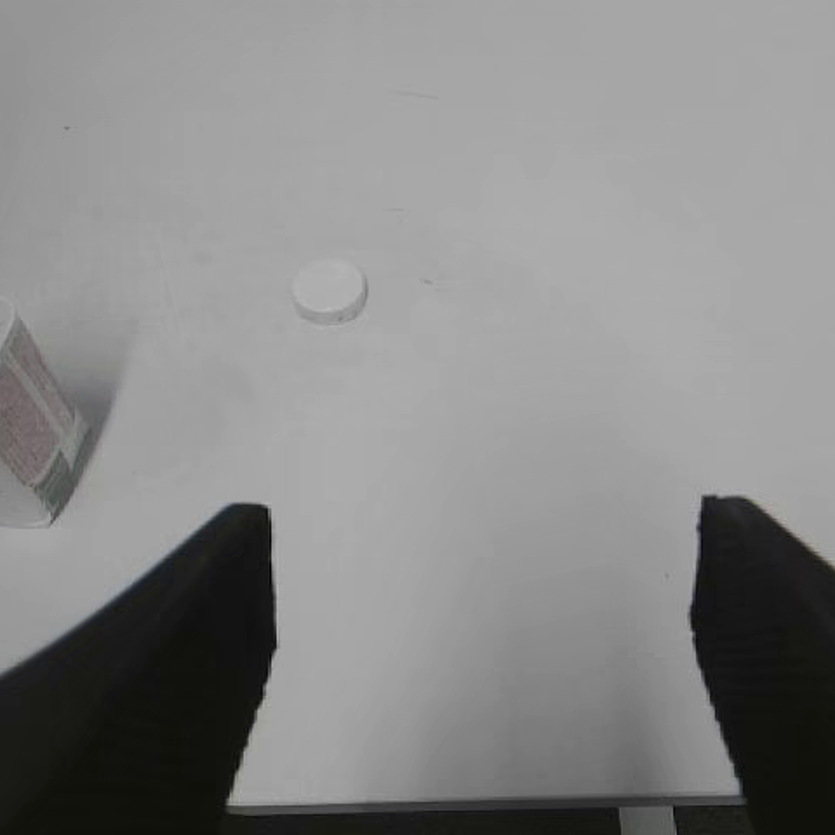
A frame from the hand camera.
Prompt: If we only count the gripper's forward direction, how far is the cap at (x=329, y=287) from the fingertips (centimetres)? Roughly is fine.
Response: 35 cm

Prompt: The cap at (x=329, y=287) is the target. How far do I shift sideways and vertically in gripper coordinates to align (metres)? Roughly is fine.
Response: left by 0.08 m, then down by 0.07 m

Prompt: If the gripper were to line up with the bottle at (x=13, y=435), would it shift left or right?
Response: left

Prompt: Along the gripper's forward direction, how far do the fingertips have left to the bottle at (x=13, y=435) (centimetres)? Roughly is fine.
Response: 21 cm

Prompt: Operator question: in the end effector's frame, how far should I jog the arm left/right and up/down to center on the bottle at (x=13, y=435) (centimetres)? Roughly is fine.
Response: left by 19 cm, then down by 9 cm

